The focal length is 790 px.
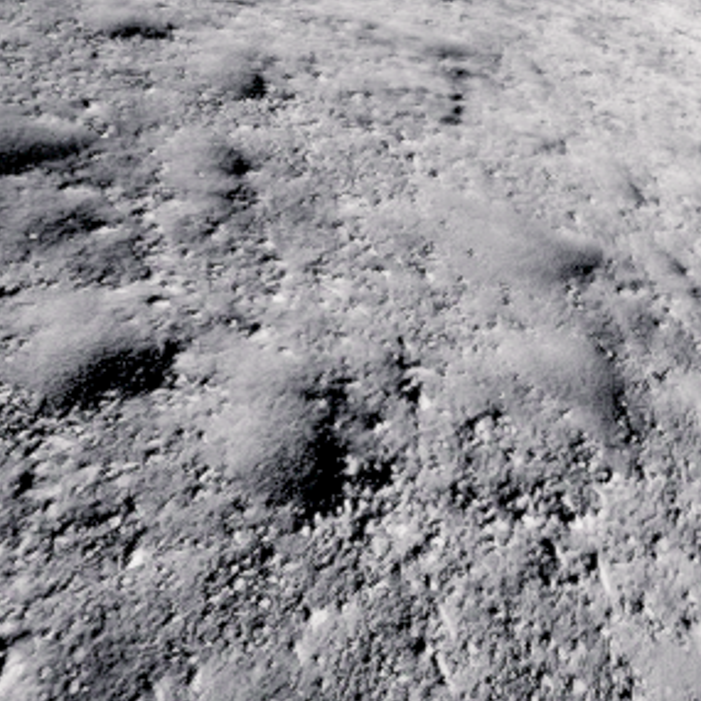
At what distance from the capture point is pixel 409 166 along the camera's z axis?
21.9ft

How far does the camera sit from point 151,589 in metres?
3.09

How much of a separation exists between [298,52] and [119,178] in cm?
312

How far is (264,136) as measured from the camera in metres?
6.17

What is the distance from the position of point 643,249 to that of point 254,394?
4.58 m

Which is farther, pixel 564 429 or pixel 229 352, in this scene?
pixel 564 429

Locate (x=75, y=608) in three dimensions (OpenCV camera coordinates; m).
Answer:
(-0.94, 0.91, 2.97)

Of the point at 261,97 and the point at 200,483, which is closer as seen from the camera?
the point at 200,483

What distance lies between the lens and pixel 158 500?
3401 mm

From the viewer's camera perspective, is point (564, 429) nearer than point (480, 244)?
Yes

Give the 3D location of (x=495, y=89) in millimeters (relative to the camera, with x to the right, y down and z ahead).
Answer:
(1701, -3006, 8814)

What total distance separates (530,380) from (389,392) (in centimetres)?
105

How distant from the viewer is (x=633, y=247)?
7020 mm

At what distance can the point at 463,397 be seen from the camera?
4.50 meters

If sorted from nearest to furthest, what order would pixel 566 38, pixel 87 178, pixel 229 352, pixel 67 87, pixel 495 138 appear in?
pixel 229 352
pixel 87 178
pixel 67 87
pixel 495 138
pixel 566 38

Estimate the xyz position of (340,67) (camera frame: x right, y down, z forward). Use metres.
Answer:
(-0.05, -2.76, 7.67)

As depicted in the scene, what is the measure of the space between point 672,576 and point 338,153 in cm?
410

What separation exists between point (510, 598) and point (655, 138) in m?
8.37

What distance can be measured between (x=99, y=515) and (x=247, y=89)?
4.37 meters

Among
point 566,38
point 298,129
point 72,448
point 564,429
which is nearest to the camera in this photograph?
point 72,448

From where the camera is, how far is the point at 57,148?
522 cm

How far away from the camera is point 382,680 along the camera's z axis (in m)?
3.02

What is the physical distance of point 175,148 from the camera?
5634mm
